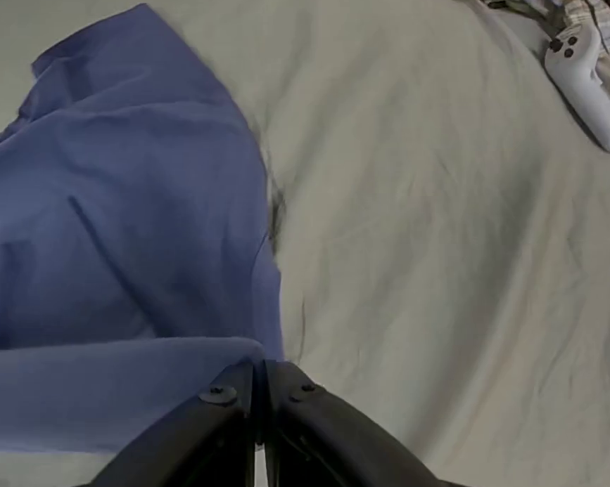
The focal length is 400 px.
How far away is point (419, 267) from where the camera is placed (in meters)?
0.25

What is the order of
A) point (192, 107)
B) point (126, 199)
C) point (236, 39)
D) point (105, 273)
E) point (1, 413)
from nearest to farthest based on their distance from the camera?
point (1, 413)
point (105, 273)
point (126, 199)
point (192, 107)
point (236, 39)

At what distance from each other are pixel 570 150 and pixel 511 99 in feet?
0.22

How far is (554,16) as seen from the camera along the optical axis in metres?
0.33

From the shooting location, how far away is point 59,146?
0.28 meters

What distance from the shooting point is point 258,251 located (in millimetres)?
252

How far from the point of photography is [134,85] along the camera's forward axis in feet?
1.02

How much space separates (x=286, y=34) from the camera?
352 millimetres

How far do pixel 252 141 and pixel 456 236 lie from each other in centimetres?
16.0

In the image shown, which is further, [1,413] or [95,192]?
[95,192]

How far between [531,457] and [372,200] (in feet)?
0.64

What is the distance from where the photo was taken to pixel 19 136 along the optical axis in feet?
0.93

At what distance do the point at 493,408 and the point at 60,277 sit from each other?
0.951 ft

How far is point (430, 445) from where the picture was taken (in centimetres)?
20.1

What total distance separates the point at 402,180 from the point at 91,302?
22.8 cm

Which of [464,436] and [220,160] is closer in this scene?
[464,436]

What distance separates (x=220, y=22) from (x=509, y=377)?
16.01 inches

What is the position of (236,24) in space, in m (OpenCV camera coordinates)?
(-0.069, -0.226, 0.366)

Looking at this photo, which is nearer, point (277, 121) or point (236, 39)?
point (277, 121)

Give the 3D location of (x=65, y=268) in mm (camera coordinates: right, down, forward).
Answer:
(-167, 22, 248)

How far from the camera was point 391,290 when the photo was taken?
243 millimetres

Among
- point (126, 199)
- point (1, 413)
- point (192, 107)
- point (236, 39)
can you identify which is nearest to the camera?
point (1, 413)

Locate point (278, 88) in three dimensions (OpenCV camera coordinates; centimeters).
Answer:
(-2.1, -13.0, 31.9)
